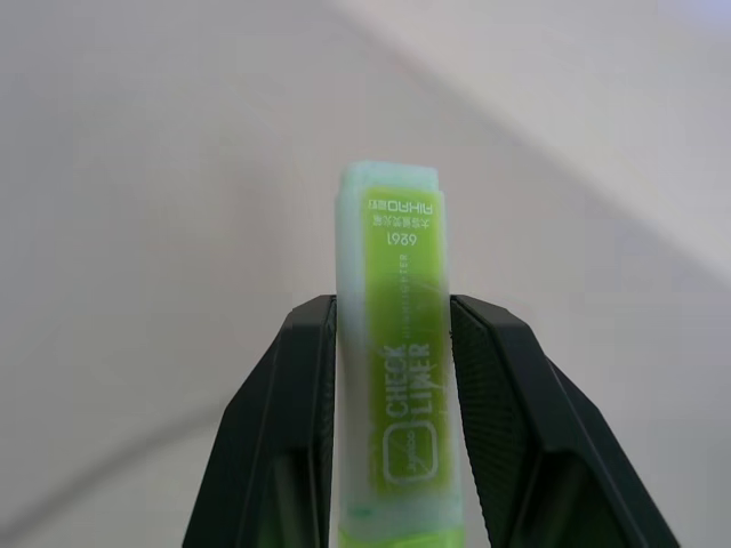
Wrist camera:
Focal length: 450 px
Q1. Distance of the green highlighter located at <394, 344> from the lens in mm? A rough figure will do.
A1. 92 millimetres

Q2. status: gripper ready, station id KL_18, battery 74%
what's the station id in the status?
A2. KL_18

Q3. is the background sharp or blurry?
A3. blurry, with no clear detail

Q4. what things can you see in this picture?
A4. a green highlighter, two dark gripper fingers and a blurry pale background.

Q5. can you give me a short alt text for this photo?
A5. a green highlighter held upright between two black gripper fingers against a plain, pale background.

